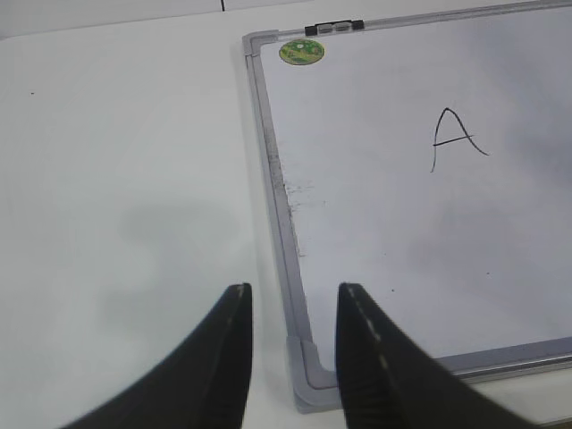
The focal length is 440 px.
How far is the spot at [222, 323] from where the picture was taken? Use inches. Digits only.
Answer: 3.7
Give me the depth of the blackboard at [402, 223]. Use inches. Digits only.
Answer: 14.7
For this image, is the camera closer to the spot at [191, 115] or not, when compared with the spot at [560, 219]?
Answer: nope
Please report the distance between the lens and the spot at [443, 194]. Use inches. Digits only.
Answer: 15.5
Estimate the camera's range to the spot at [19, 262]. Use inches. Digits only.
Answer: 14.5
